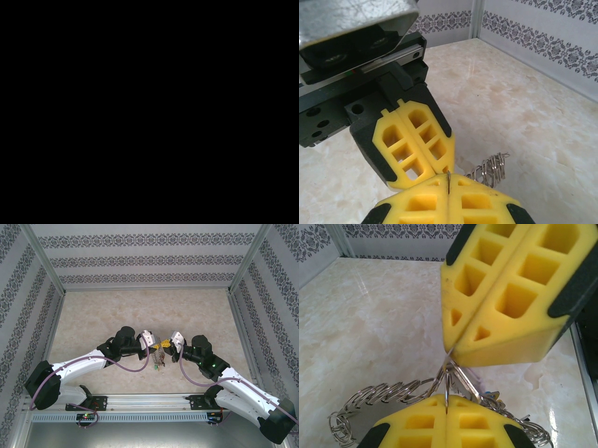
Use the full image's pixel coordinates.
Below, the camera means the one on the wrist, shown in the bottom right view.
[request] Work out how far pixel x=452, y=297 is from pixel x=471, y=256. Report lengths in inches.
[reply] About 0.7 inches
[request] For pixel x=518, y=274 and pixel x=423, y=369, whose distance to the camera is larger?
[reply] Pixel x=423, y=369
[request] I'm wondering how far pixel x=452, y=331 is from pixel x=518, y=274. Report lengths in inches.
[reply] About 1.2 inches
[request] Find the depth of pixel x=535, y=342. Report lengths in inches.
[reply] About 2.4 inches
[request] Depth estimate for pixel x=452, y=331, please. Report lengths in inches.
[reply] About 2.7 inches
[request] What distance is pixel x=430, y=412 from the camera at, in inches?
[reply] About 2.9 inches
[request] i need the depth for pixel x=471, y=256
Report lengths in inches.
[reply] About 2.8 inches
